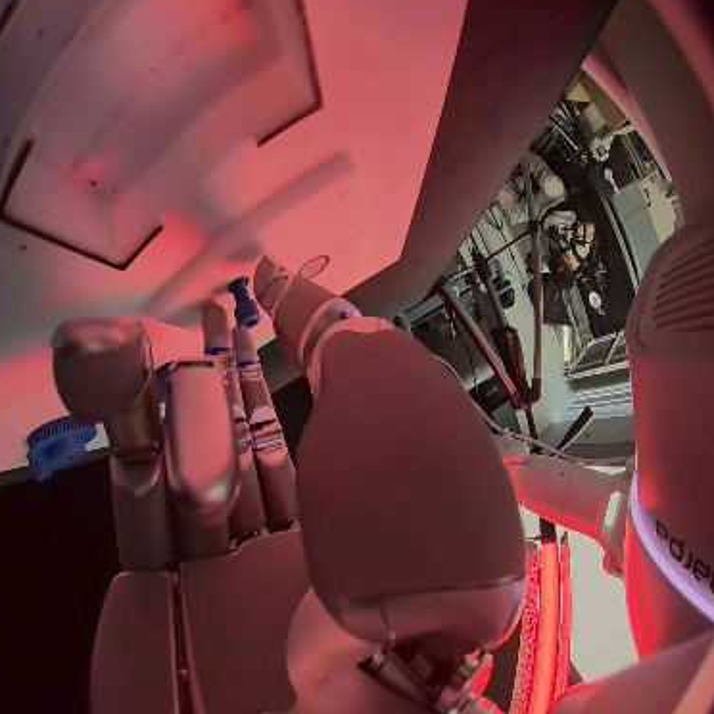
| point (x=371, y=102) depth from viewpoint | 83 millimeters |
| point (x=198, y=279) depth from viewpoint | 105 millimeters |
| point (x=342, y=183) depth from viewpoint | 115 millimeters |
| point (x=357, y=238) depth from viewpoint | 175 millimeters |
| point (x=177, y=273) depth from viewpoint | 97 millimeters |
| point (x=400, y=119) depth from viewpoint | 99 millimeters |
